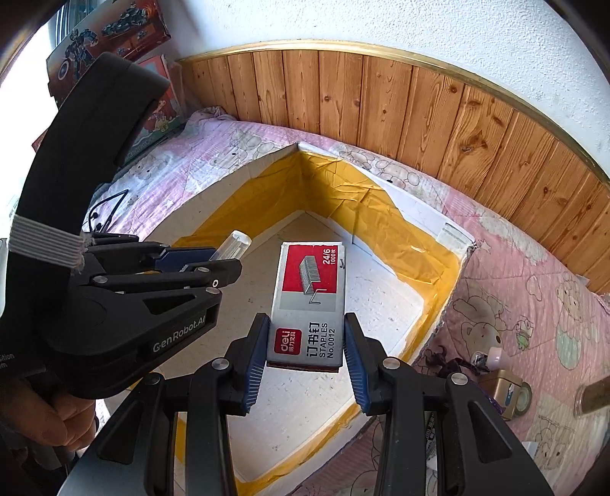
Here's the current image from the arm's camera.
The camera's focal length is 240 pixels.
The physical width of the staple box comes out to 3.7 cm.
The photo places the staple box at a depth of 11.6 cm.
